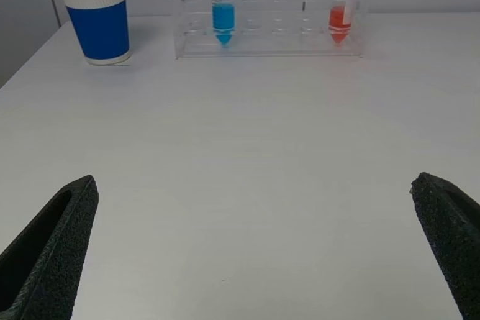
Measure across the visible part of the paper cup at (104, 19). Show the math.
True size ≈ 6.3 cm
Edge pixels: (72, 22), (126, 18)
Size in the image = sqrt((126 - 72)^2 + (22 - 18)^2) = 54 px
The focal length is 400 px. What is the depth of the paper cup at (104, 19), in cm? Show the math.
Depth = focal length * true size / size in the image = 400 * 6.3 / 54 = 46.7 cm
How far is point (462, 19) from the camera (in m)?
0.606
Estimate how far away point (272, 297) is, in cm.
24.4
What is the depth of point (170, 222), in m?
0.294
